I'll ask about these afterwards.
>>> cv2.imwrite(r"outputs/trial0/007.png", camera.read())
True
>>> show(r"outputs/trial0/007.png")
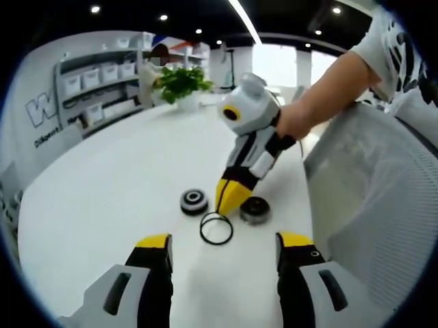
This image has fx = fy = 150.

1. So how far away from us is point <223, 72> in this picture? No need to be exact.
About 163 inches.
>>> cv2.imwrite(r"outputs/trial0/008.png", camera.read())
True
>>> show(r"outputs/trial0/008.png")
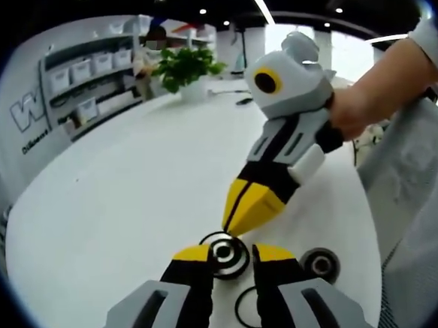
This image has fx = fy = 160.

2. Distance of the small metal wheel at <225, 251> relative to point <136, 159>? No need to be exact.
About 12 inches apart.
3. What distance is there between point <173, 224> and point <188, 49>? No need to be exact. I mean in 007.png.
156 inches
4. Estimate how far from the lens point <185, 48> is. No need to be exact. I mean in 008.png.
Point <185, 48> sits about 24 inches away.
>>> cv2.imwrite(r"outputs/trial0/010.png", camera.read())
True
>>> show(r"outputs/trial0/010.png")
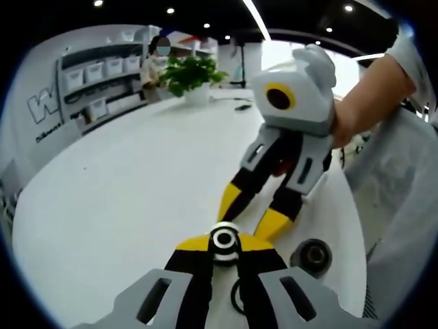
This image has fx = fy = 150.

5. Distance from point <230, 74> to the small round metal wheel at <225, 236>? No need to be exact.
Estimated: 198 inches.
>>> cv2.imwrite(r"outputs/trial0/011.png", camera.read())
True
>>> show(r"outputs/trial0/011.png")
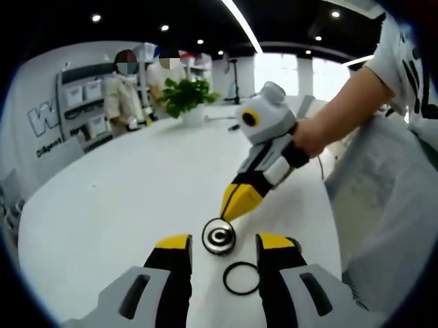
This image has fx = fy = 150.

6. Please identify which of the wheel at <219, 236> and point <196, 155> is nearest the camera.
Pretty sure it's the wheel at <219, 236>.
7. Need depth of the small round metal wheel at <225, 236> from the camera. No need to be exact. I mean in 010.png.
The small round metal wheel at <225, 236> sits about 5 inches away.
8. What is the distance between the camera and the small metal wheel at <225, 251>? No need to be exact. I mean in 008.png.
That's 5 inches.
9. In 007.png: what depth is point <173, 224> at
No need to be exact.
Depth: 7 inches.
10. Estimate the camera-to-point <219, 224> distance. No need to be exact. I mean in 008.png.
I'd say 7 inches.
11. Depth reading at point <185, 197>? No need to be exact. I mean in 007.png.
Maybe 8 inches.
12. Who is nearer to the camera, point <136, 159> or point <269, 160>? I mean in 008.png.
Point <269, 160>.
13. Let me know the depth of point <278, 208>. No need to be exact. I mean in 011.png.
Maybe 9 inches.
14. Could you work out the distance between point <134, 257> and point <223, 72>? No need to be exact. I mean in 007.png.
Close to 204 inches.
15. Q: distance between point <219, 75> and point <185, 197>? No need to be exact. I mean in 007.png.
They're about 201 inches apart.
